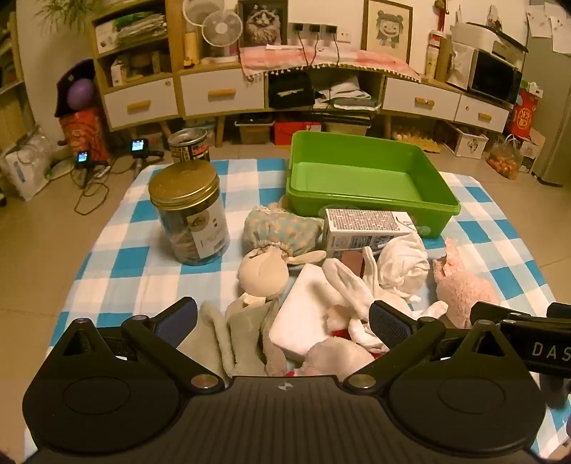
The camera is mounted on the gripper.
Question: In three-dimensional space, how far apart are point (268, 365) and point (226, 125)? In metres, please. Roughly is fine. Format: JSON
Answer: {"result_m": 1.21}

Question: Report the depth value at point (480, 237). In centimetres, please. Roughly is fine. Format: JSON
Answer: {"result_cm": 36}

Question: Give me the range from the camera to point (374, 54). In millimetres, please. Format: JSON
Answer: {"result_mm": 1029}

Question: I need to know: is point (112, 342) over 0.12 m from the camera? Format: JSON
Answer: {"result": false}

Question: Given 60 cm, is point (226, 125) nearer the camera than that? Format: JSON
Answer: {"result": false}

